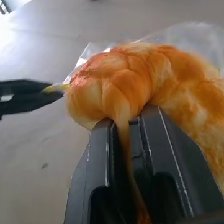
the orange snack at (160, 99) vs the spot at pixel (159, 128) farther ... The orange snack at (160, 99)
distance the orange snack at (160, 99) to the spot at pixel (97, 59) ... 3.6 cm
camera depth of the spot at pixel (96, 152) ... 7.4 cm
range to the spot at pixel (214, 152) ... 9.5 cm
